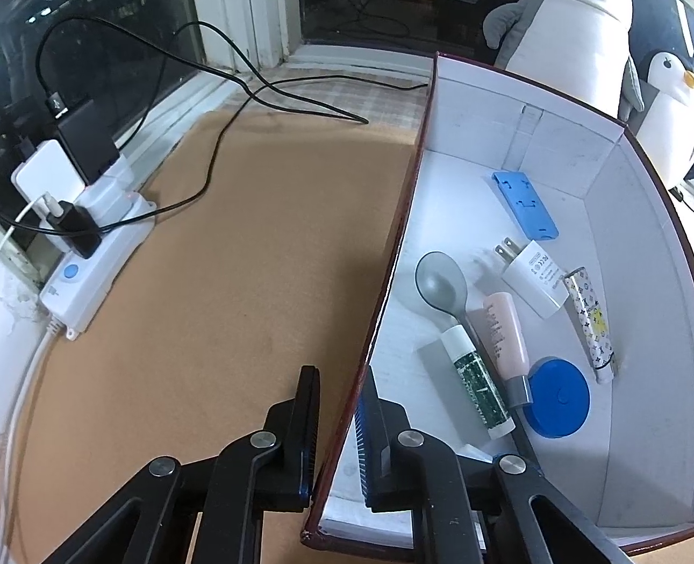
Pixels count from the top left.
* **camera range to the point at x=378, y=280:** 22.0 centimetres
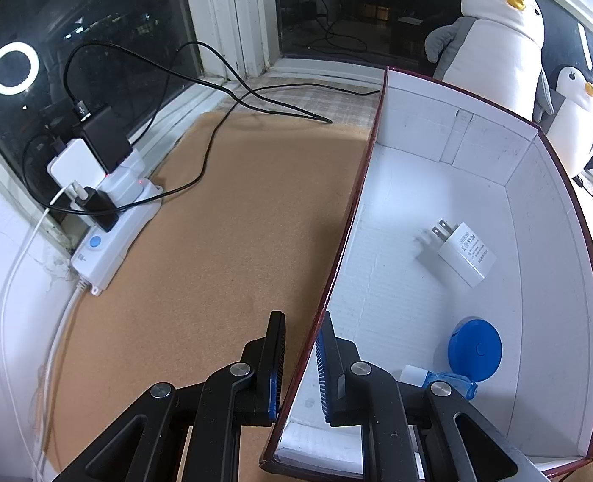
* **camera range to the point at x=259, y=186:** 25.9 centimetres
